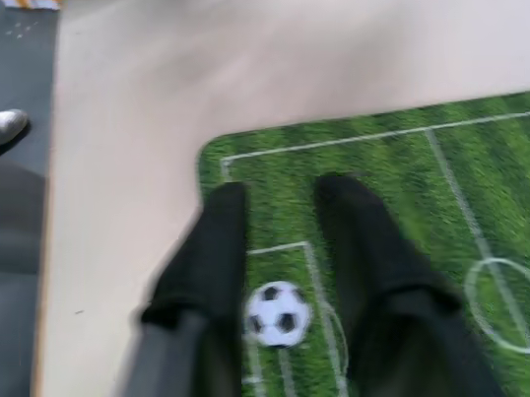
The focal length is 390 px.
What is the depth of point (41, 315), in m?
0.145
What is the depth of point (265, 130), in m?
0.194
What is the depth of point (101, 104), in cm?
20.3
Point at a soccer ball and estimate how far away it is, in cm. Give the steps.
Position in the image: (278, 310)
Opposite edges: (278, 282), (278, 346)
Apparent span = 346 - 282 = 64 px
Actual span ≈ 2.4 cm
Depth = focal length · actual span / apparent span = 390 · 2.4 / 64 = 14.6 cm
